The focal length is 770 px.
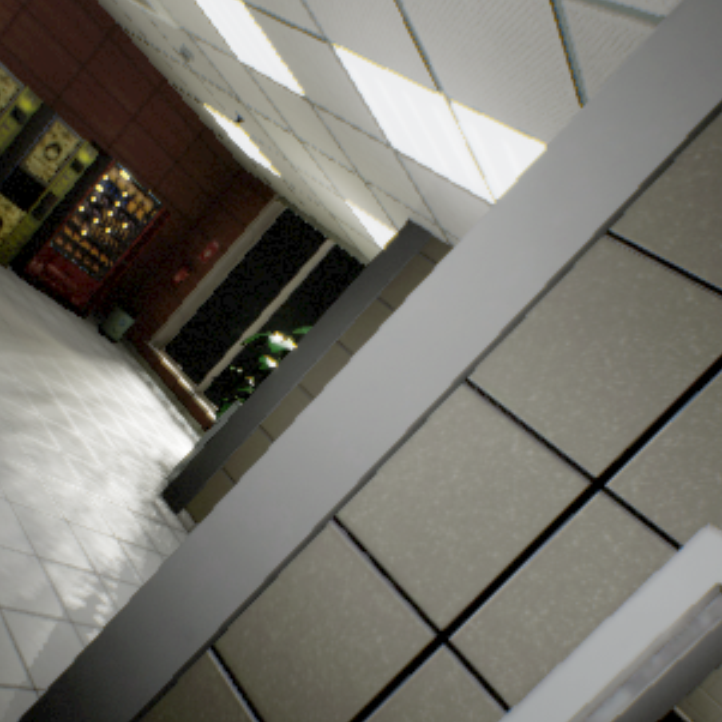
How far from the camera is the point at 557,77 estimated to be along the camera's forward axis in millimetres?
3224

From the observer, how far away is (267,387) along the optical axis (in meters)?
6.78

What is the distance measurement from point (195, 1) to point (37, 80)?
14.3 feet

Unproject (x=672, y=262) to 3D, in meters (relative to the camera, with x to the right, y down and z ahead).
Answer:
(0.71, -0.22, 1.99)

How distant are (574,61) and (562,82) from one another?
156mm

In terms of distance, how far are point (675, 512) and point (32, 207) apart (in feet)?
30.9

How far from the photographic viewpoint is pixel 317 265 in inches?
435

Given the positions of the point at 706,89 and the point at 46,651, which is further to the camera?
the point at 46,651

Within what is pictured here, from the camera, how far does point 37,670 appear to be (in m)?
3.18

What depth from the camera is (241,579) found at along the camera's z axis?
2051 mm

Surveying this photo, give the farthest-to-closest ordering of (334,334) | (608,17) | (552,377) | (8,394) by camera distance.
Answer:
(334,334) > (8,394) > (608,17) > (552,377)

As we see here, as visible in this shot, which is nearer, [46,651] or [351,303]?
[46,651]

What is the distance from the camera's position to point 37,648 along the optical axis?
331 cm

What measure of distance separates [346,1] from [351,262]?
266 inches

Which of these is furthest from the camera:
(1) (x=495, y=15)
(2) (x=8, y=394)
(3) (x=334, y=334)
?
(3) (x=334, y=334)

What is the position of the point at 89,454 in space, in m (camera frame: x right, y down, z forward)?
(-2.32, 0.80, 6.19)

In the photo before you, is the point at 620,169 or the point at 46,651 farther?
the point at 46,651

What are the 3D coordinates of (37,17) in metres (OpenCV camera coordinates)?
(-3.93, -4.07, 9.15)

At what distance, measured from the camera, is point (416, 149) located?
205 inches

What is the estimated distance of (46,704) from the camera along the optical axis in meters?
2.13

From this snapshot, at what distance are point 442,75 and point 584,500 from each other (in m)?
2.73

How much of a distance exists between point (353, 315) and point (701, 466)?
5.06 metres

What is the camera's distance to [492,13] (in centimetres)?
317
